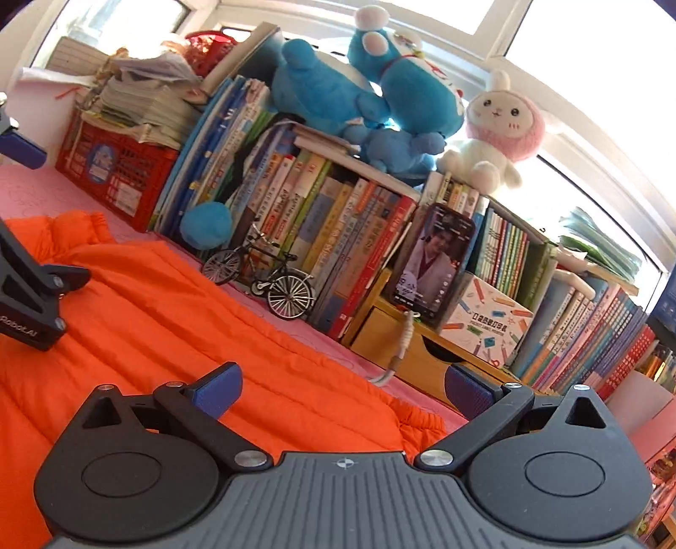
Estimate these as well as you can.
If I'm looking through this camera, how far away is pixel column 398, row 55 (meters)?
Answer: 0.374 m.
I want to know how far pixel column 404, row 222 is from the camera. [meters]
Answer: 0.409 m.
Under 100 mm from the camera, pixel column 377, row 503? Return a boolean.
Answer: True
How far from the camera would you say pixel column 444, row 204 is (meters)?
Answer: 0.440 m.
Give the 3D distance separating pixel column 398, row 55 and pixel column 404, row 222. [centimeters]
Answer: 26.6 cm.
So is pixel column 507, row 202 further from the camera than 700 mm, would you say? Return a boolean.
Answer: False
